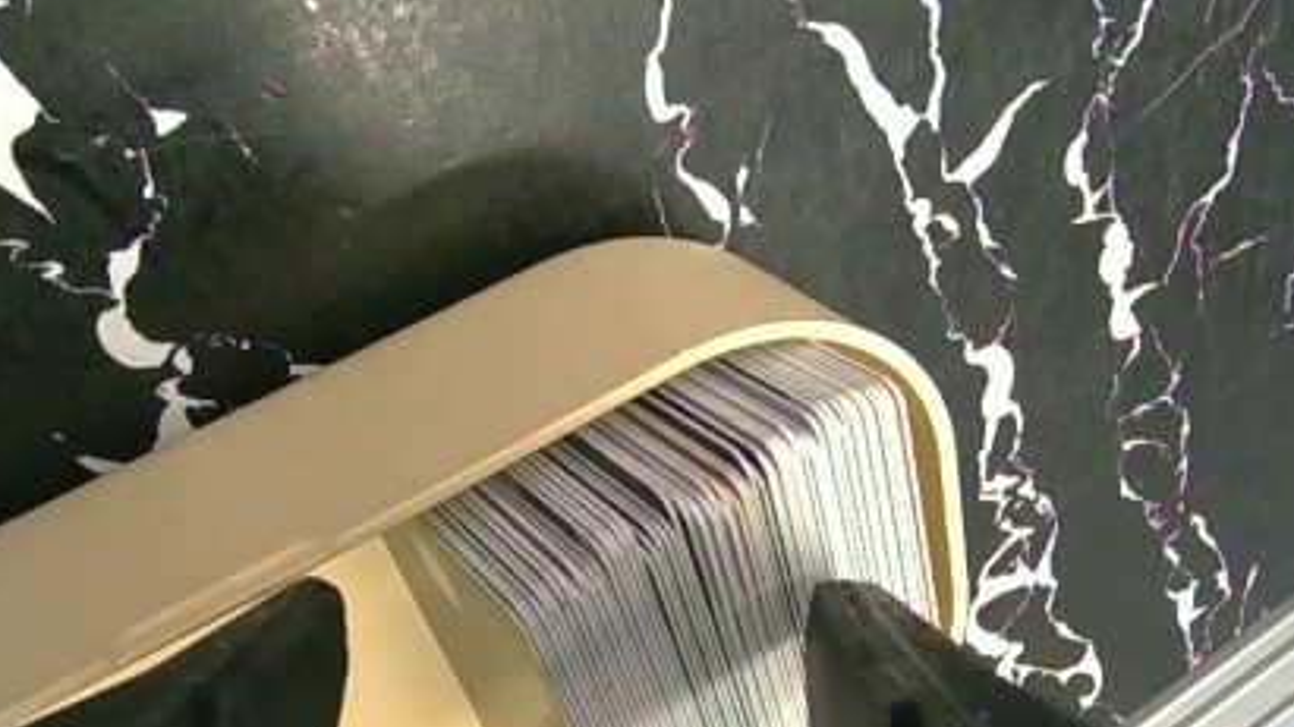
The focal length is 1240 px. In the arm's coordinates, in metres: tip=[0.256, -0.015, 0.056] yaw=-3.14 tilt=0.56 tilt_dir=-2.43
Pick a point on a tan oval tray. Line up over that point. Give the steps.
Tan oval tray: pixel (266, 514)
Going straight down, the gripper lands at: (574, 601)
Error right in the picture ≈ -0.032 m
Error up in the picture ≈ 0.014 m
Picture right, in the arm's axes = (cos(yaw), sin(yaw)) = (cos(-3.14), sin(-3.14)) = (-1.000, -0.002)
Picture up, in the arm's axes = (-sin(yaw), cos(yaw)) = (0.002, -1.000)
Move = error right × picture right + error up × picture up = -0.032 × (-1.000, -0.002) + 0.014 × (0.002, -1.000) = (0.032, -0.014) m
New position = tip + move = (0.256, -0.015) + (0.032, -0.014) = (0.288, -0.029) m
Length of the move = √(0.032² + (-0.014)²) = 0.035 m
Lined up to begin with (within 0.02 m)? 0.035 ≥ 0.02, so no
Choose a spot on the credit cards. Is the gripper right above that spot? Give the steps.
Credit cards: pixel (719, 608)
Going straight down, the gripper lands at: (574, 601)
Error right in the picture ≈ 0.013 m
Error up in the picture ≈ 0.003 m
Picture right, in the arm's axes = (cos(yaw), sin(yaw)) = (cos(-3.14), sin(-3.14)) = (-1.000, -0.002)
Picture up, in the arm's axes = (-sin(yaw), cos(yaw)) = (0.002, -1.000)
Move = error right × picture right + error up × picture up = 0.013 × (-1.000, -0.002) + 0.003 × (0.002, -1.000) = (-0.013, -0.003) m
New position = tip + move = (0.256, -0.015) + (-0.013, -0.003) = (0.243, -0.018) m
Length of the move = √((-0.013)² + (-0.003)²) = 0.013 m
Lined up (within 0.02 m)? 0.013 < 0.02, so yes
